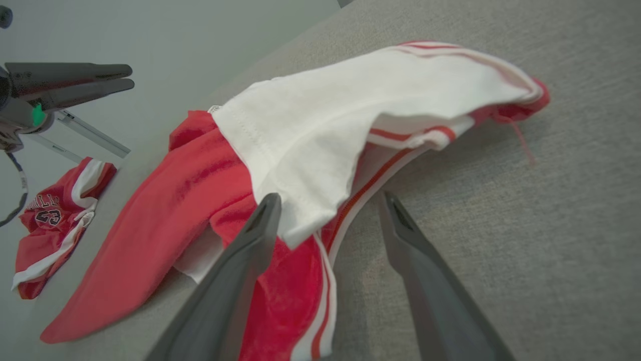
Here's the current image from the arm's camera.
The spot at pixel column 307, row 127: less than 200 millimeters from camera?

Yes.

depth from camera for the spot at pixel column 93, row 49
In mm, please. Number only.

666

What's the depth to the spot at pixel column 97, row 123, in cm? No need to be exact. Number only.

88

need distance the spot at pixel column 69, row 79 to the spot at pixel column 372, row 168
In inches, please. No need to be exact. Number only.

10

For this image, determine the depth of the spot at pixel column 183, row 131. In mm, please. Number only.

246

